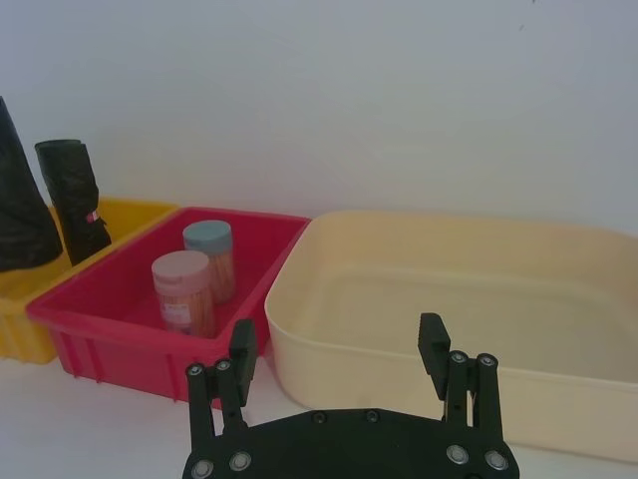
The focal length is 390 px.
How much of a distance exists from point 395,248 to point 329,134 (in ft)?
0.467

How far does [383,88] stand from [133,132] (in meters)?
0.329

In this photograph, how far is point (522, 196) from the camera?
0.384 m

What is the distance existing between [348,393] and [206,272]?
0.158 metres

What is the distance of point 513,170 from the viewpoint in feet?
1.239

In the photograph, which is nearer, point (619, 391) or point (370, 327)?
point (619, 391)

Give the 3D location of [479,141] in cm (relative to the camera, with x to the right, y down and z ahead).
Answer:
(15.8, -9.5, 37.7)

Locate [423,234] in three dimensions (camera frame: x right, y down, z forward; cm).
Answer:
(10.9, -0.6, 40.2)

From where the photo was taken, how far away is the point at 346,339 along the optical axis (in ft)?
1.155

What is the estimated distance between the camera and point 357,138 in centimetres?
41.7

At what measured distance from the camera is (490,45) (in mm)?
338

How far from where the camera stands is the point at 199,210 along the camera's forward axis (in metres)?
0.477

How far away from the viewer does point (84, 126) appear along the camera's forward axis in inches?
20.68

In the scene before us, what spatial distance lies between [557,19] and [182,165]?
16.63 inches

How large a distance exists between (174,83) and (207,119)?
55 mm

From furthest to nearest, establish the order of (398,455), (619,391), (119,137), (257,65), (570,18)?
(119,137), (257,65), (570,18), (619,391), (398,455)

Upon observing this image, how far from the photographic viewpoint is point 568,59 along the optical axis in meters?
0.324

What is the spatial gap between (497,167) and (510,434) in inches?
9.46

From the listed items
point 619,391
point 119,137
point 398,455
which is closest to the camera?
point 398,455

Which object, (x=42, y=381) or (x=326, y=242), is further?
(x=326, y=242)

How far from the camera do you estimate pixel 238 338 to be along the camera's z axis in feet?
0.518

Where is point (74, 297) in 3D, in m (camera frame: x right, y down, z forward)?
(-0.214, 0.051, 0.344)

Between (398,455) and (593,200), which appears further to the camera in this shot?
(593,200)
